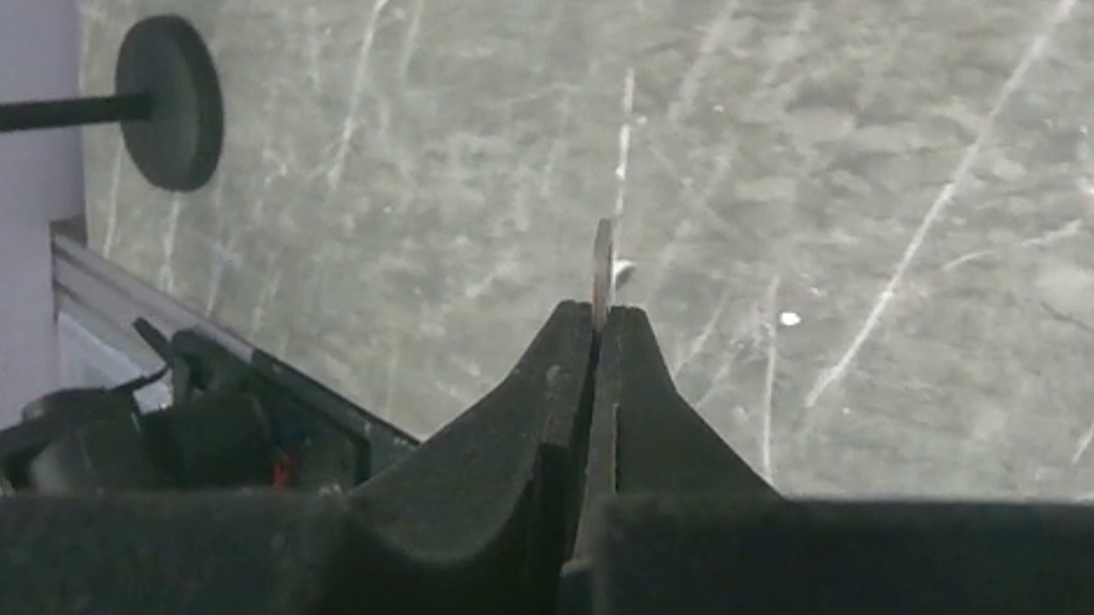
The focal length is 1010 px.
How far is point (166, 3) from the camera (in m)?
0.625
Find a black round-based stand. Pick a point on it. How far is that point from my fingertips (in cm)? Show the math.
Where the fingertips would meet: at (601, 321), depth ≈ 14.9 cm
Black round-based stand: at (175, 131), depth ≈ 61.3 cm
Forward = object depth − fingertip depth = 61.3 − 14.9 = 46.4 cm
Right of the fingertips ≈ -27.8 cm
Down from the fingertips ≈ -5.8 cm
Straight-line distance = √(forward² + right² + down²) = √(46.4² + (-27.8)² + (-5.8)²) = 54.4 cm
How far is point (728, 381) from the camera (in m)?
0.393
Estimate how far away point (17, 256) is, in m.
0.768
